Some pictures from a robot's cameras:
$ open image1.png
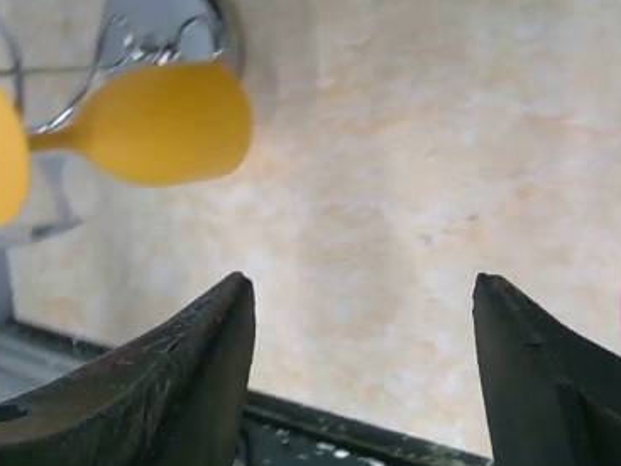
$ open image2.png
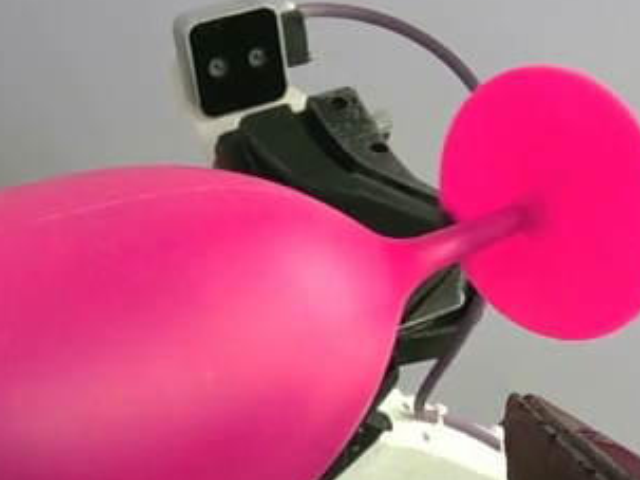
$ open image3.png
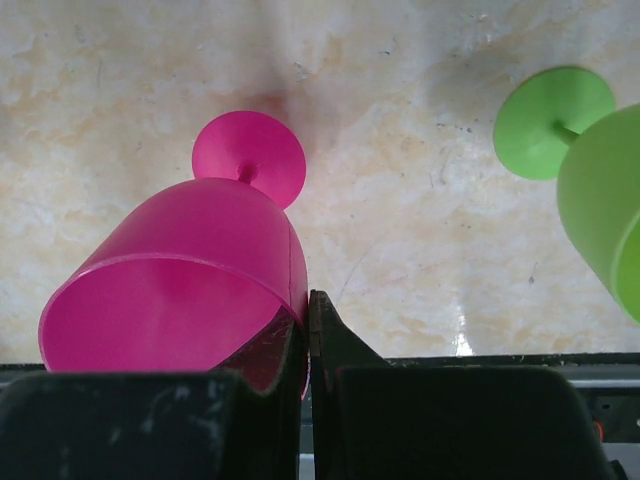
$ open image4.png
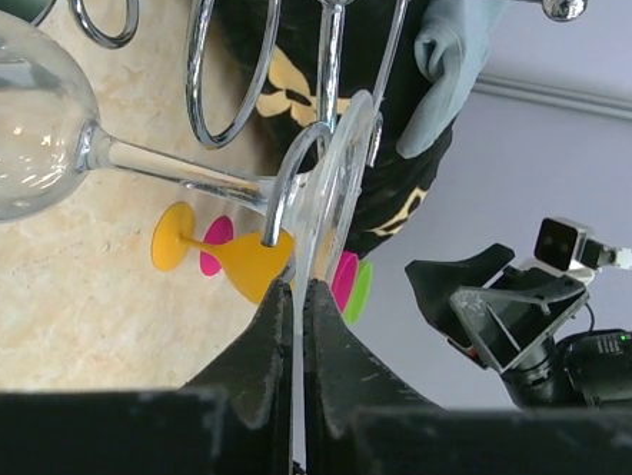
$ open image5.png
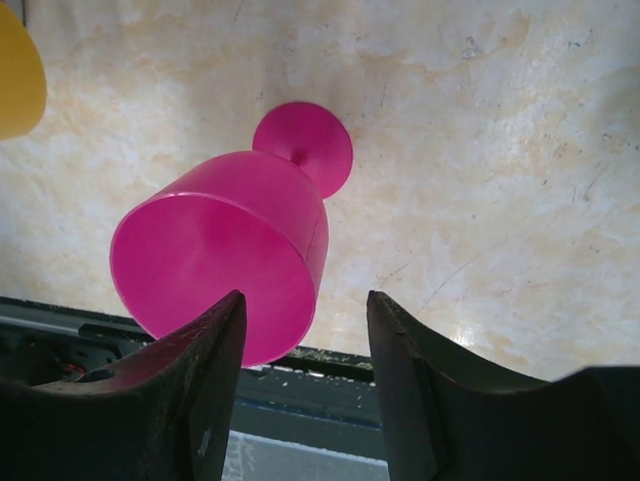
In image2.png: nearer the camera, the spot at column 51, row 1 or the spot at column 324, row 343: the spot at column 324, row 343
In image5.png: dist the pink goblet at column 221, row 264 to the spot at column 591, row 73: 24.1 cm
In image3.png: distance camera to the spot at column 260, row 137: 24.3 cm
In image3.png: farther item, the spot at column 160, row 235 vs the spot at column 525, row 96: the spot at column 525, row 96
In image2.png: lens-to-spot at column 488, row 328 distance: 95.4 cm
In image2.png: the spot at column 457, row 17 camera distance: 87.1 cm
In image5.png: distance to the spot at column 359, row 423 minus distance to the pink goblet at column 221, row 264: 21.7 cm
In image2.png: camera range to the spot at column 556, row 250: 22.4 cm
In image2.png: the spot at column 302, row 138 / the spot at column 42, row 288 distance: 21.6 cm
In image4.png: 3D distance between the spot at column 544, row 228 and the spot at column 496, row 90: 64.3 cm
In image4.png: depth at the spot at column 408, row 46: 51.6 cm
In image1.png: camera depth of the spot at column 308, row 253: 55.0 cm
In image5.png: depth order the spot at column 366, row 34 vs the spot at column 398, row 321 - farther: the spot at column 366, row 34
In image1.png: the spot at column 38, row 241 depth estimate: 74.8 cm
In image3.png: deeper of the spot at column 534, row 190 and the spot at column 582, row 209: the spot at column 534, row 190
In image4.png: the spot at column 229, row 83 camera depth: 59.6 cm
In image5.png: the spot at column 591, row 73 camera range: 23.7 cm
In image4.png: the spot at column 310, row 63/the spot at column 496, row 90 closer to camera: the spot at column 310, row 63
